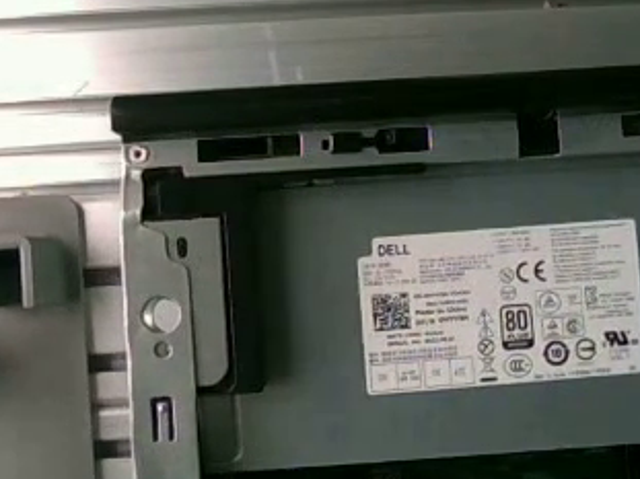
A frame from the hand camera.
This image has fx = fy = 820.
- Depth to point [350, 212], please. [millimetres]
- Looks like 222 mm.
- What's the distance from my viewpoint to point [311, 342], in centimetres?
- 22.1 cm from the camera.
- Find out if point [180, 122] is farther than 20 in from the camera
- no
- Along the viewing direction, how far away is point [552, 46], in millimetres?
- That's 382 mm.
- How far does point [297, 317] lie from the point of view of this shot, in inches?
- I'd estimate 8.7 in.
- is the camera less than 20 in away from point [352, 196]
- yes
